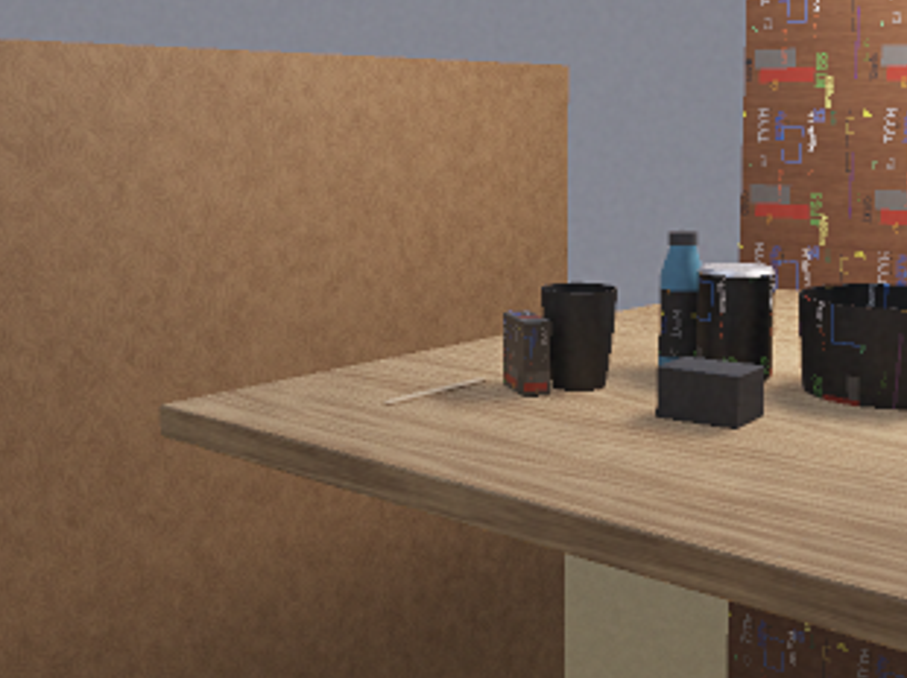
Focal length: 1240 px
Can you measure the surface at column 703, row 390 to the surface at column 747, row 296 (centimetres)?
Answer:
17.1 cm.
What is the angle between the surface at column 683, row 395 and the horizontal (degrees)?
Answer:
90°.
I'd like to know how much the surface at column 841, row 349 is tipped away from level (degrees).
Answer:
86°.
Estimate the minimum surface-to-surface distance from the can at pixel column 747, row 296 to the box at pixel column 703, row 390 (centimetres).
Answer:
9.7 cm.
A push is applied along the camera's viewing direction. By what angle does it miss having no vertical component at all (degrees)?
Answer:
10°.
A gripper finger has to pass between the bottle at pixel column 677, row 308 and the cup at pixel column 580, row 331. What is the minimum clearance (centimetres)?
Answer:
7.6 cm.
